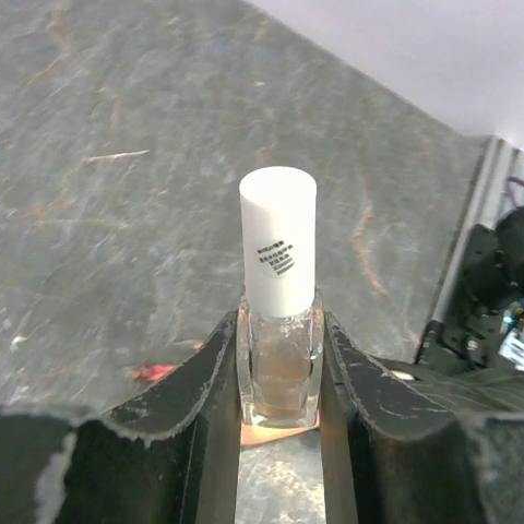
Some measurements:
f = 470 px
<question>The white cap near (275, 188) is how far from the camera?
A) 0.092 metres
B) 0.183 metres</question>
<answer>A</answer>
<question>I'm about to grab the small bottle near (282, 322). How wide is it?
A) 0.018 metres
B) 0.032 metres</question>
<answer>A</answer>
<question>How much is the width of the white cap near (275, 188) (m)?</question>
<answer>0.015 metres</answer>
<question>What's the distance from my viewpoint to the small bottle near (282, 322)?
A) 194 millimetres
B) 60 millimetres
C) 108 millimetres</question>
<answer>C</answer>
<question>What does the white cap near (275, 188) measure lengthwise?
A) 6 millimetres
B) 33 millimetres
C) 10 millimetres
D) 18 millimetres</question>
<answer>B</answer>
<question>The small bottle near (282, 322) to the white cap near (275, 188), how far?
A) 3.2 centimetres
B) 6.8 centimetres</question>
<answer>A</answer>
